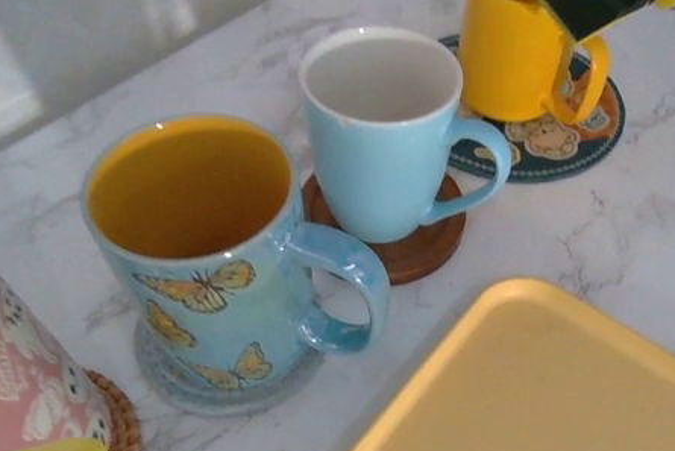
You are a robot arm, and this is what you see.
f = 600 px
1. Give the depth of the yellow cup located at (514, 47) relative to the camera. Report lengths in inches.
about 15.2 inches
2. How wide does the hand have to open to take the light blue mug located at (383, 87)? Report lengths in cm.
about 8.3 centimetres
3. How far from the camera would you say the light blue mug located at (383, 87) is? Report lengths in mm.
about 337 millimetres
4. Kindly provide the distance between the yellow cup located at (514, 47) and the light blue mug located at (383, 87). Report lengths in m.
about 0.107 metres
